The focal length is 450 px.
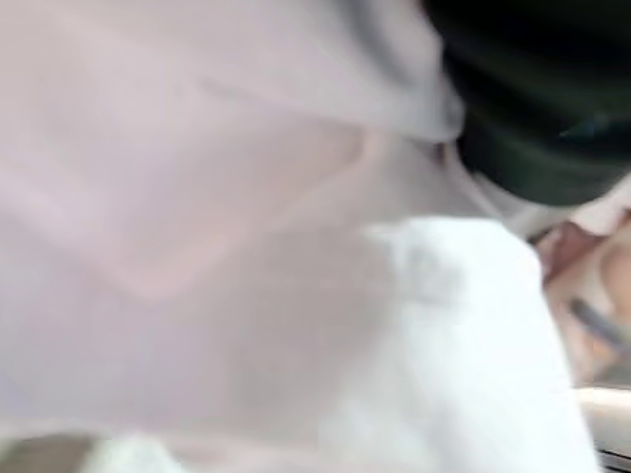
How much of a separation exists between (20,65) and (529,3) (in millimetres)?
74

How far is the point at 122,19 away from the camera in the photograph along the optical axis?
2.60 inches

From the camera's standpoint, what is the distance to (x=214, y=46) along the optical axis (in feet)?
0.22

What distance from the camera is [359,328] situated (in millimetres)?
71

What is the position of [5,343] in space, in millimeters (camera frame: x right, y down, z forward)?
(-61, 21, 89)

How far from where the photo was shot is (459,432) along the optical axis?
7.0 cm

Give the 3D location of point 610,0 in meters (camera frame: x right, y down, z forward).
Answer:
(0.027, -0.022, 0.040)

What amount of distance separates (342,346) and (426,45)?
47 mm

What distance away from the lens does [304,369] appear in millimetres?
74

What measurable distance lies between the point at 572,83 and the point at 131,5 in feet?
0.19

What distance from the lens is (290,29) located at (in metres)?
0.06

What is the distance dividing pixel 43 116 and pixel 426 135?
0.209ft

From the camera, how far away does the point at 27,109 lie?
7.5cm

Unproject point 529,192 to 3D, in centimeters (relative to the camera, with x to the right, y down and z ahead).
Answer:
(3.5, -0.7, 7.2)

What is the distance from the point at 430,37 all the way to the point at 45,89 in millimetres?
61

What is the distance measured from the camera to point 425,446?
69 mm

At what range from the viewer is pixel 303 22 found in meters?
0.06
